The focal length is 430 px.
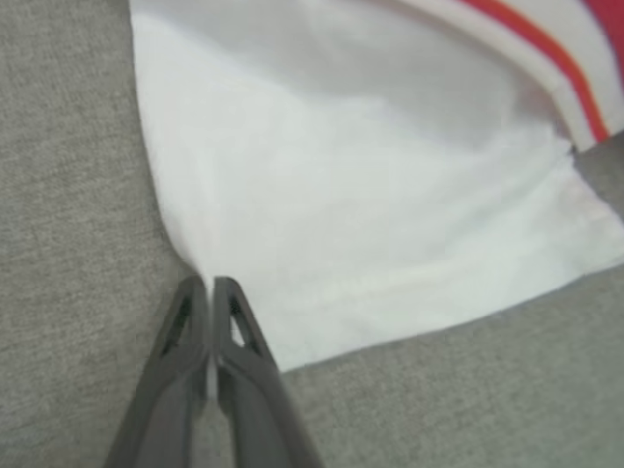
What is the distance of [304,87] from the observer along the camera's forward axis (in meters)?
0.123

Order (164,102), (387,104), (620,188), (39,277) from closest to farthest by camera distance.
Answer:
(39,277) < (164,102) < (387,104) < (620,188)

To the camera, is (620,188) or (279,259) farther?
(620,188)

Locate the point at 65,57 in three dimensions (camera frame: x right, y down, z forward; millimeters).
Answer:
(-62, -46, 101)

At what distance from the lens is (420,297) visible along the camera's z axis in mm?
124

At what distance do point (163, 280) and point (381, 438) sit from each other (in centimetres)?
6.8

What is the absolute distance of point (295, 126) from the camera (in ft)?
0.393

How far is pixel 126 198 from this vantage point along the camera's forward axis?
99 mm

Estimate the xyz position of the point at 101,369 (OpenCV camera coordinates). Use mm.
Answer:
(-47, 31, 89)

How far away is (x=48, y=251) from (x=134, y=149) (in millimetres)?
33

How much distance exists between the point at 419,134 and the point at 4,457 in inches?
5.21

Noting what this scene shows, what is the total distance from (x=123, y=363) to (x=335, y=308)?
0.179ft

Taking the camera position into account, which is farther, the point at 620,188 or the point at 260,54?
the point at 620,188

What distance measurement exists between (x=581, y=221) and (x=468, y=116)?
0.156 ft

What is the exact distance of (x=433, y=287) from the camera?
12.6 cm

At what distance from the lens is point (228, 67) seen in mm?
117

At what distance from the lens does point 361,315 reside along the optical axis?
11.6 centimetres

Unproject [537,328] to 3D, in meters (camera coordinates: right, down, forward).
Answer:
(0.065, 0.028, 0.138)

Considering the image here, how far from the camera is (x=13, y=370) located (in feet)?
0.267

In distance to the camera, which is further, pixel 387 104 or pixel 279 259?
pixel 387 104

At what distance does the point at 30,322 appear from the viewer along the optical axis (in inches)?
3.34

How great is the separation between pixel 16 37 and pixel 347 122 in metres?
0.090

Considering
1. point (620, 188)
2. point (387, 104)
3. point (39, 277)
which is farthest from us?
point (620, 188)
